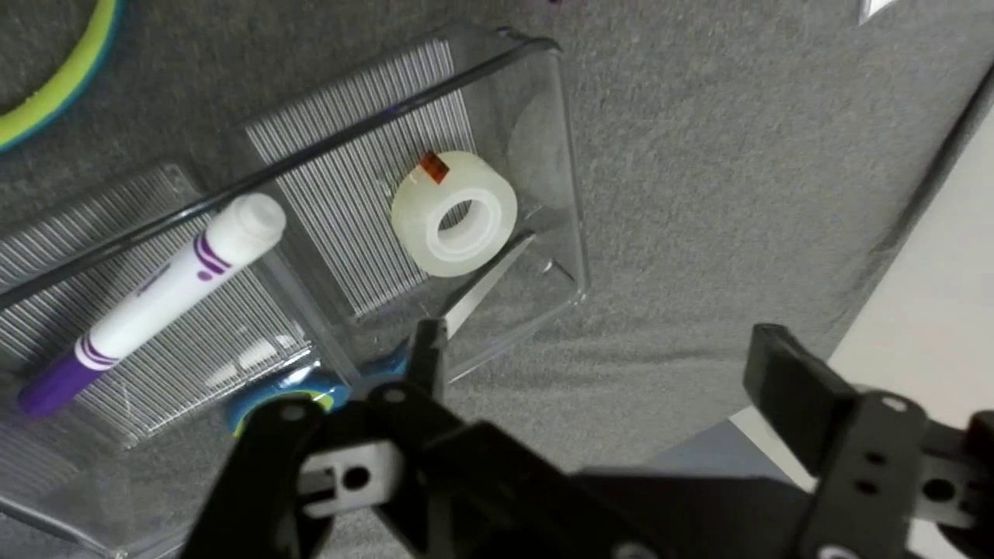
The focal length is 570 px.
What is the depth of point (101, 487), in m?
0.26
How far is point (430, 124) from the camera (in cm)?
23.8
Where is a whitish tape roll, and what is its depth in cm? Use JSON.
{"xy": [454, 213], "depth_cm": 26.8}
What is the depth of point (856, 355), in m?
0.71
